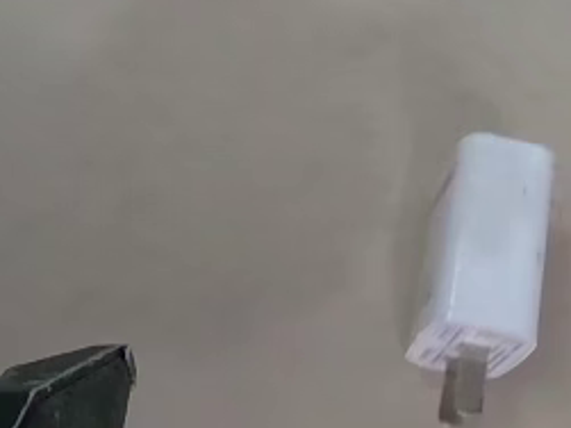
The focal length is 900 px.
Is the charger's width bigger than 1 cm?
Yep.
